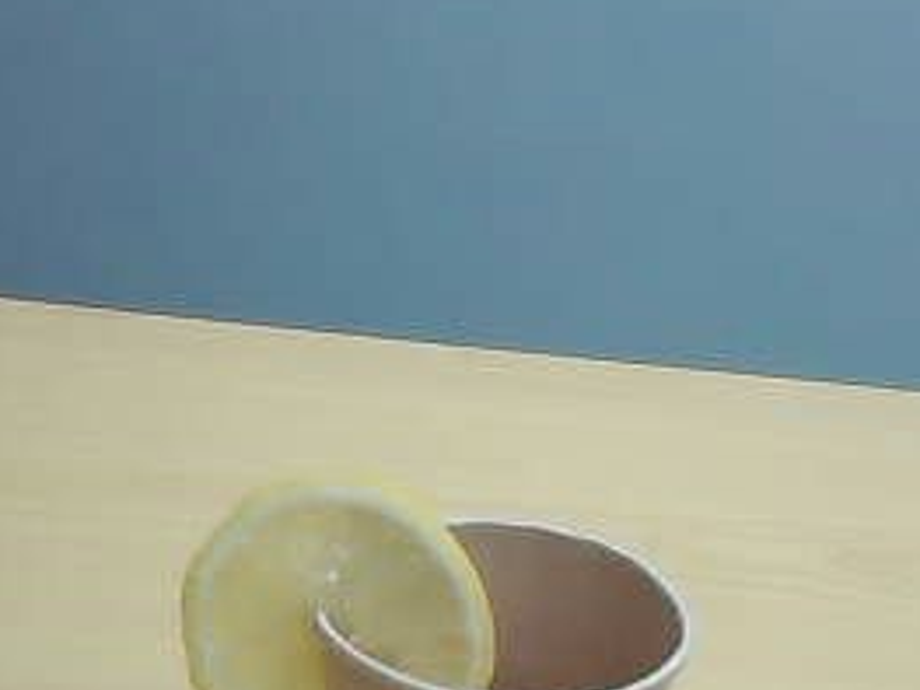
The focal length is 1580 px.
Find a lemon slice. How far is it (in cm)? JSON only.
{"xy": [330, 597], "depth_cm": 30.2}
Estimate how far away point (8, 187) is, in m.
0.70
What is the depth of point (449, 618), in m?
0.31
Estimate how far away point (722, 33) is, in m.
0.68
